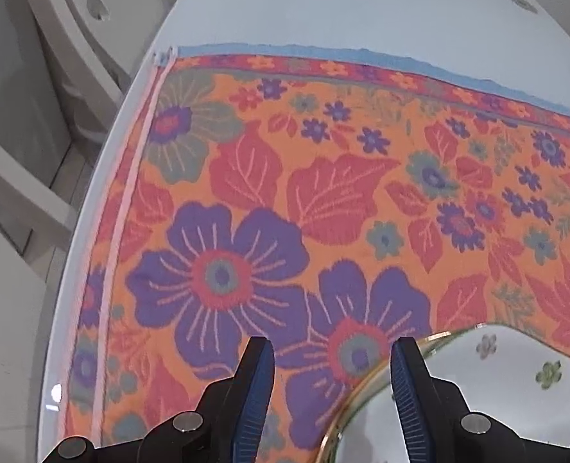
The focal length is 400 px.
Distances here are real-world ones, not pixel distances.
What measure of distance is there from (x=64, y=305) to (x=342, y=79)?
0.313 metres

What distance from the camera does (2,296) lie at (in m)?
0.272

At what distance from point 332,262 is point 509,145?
245 mm

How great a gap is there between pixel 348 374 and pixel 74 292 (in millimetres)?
180

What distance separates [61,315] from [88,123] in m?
1.093

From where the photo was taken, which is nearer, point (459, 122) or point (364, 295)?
point (364, 295)

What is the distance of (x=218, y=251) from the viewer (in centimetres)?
25.2

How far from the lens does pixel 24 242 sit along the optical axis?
1040 millimetres

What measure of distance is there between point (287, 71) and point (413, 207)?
0.185m

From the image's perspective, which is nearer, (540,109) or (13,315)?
(13,315)

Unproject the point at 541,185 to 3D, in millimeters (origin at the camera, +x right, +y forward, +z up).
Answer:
(249, 326, 49)

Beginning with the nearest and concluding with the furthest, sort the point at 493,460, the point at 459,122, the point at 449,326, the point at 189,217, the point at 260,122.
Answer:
the point at 493,460, the point at 449,326, the point at 189,217, the point at 260,122, the point at 459,122

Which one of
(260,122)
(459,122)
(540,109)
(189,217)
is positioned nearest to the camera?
(189,217)

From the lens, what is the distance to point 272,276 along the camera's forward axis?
24.7 cm

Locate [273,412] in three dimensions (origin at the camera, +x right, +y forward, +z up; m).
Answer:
(-0.008, 0.201, -0.099)

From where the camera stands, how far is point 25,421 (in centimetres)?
25.2

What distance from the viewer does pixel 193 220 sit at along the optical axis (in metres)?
0.262

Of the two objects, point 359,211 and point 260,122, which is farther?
point 260,122

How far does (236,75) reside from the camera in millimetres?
351

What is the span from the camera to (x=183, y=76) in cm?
34.1

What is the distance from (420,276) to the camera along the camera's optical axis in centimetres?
25.6

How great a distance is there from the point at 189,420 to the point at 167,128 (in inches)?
10.77

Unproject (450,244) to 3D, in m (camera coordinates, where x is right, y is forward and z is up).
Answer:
(0.121, 0.273, -0.009)
